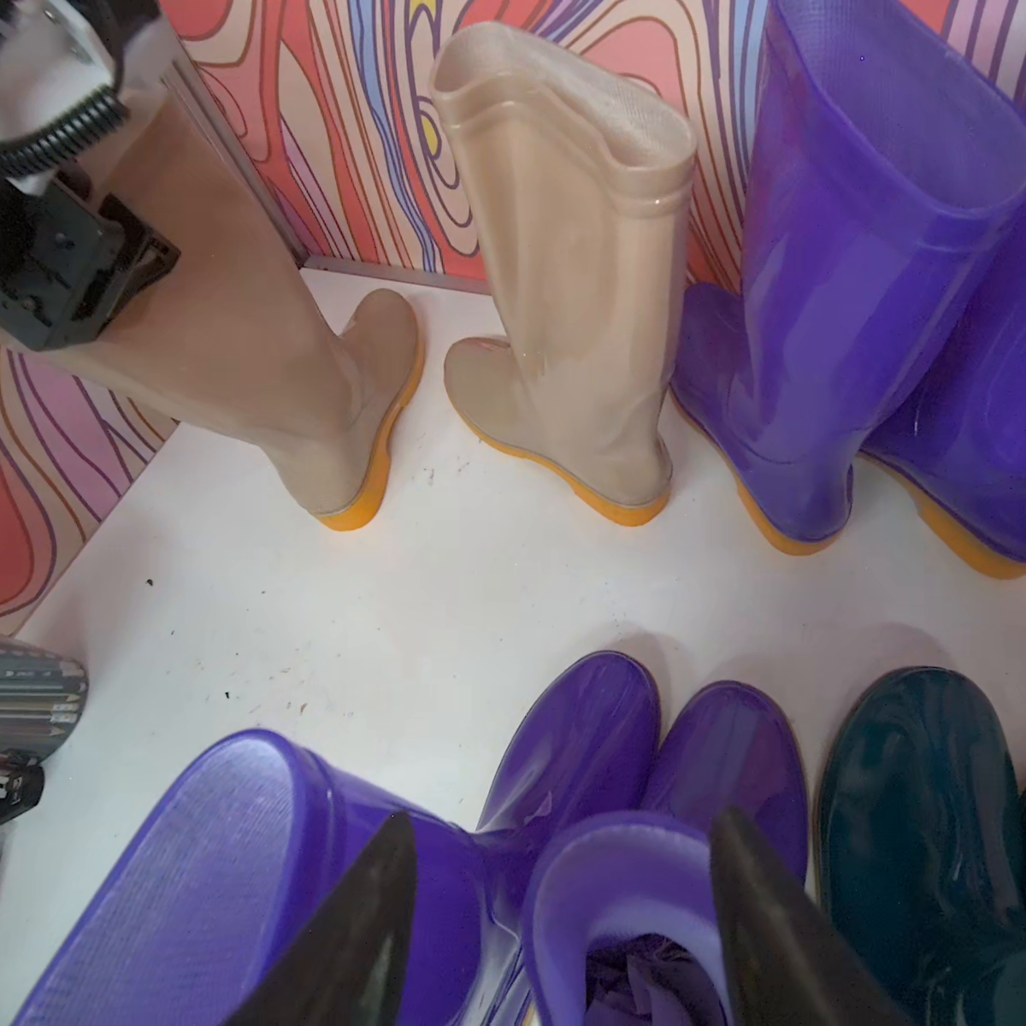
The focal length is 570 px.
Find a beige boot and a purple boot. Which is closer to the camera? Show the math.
Beige boot: at (570, 144), depth: about 25.2 cm
Purple boot: at (895, 158), depth: about 18.8 cm
Comparison: 18.8 < 25.2
Closer: purple boot
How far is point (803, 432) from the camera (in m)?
0.313
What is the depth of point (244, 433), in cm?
39.1
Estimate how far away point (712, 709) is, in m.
0.336
